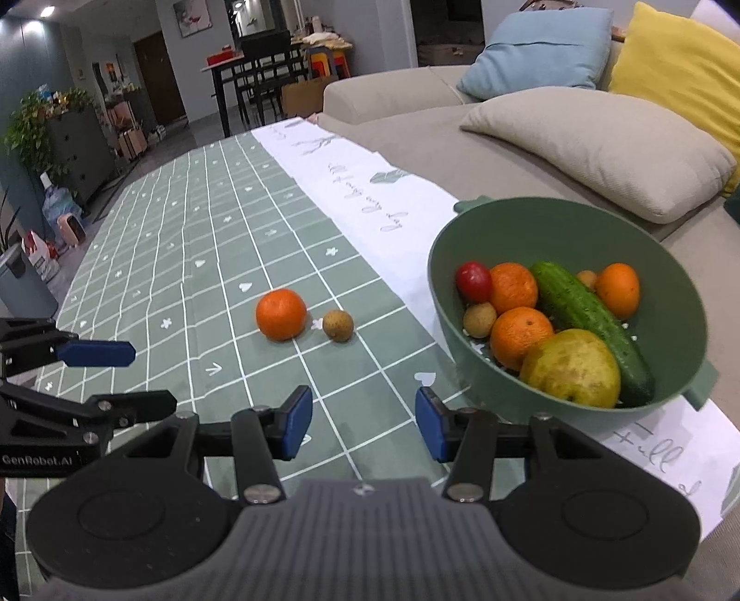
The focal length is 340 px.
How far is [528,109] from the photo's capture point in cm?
44.4

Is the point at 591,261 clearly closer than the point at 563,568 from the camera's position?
No

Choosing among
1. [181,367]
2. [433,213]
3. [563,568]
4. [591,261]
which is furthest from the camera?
[433,213]

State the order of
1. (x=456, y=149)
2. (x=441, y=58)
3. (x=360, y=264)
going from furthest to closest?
1. (x=441, y=58)
2. (x=456, y=149)
3. (x=360, y=264)

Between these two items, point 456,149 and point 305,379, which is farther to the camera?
point 456,149

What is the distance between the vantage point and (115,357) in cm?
18.2

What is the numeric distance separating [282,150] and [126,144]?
4.139 m

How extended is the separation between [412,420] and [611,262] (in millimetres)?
201

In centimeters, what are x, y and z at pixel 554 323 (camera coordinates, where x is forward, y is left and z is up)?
(23.6, -14.3, -0.8)

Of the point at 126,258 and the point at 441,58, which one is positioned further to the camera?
the point at 441,58

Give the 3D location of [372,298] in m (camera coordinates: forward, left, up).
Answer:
(0.306, -0.005, 0.012)

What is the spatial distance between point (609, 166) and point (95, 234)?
2.578m

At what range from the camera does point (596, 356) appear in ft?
0.500

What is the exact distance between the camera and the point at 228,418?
0.235 m

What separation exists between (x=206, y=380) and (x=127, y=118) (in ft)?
17.431

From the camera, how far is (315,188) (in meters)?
0.494

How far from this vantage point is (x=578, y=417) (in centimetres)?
12.9

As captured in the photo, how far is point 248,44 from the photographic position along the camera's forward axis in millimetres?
2058

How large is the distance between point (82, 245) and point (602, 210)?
2.527m

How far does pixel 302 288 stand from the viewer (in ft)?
1.082

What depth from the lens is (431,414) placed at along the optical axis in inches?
4.33

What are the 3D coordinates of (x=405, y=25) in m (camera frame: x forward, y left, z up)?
(1.784, -0.271, 1.993)

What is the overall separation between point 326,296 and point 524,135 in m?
0.395
